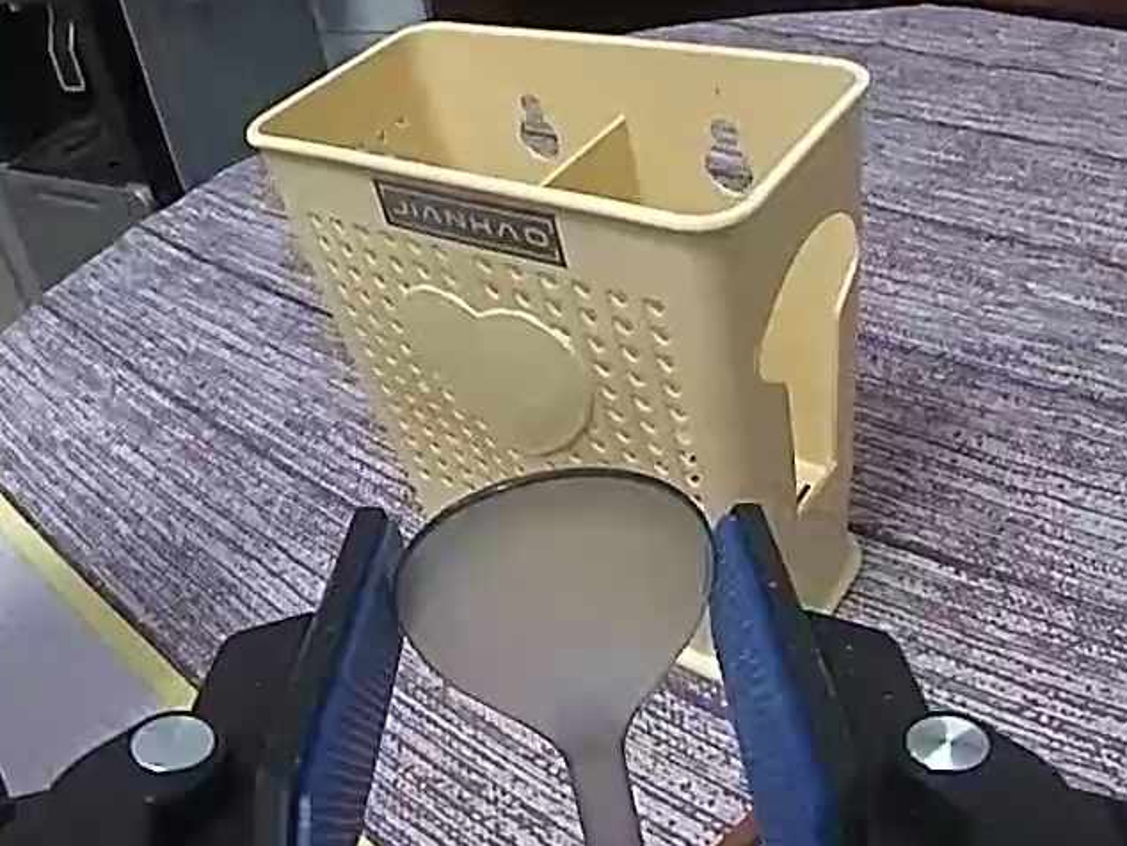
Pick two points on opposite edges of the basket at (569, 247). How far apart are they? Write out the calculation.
Real size ~ 13.7 cm
Edge pixels: (322, 291), (855, 334)
Apparent size = sqrt((855 - 322)**2 + (334 - 291)**2) = 535 px
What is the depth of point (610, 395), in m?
0.24
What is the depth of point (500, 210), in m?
0.22
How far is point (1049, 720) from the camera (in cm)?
24.6
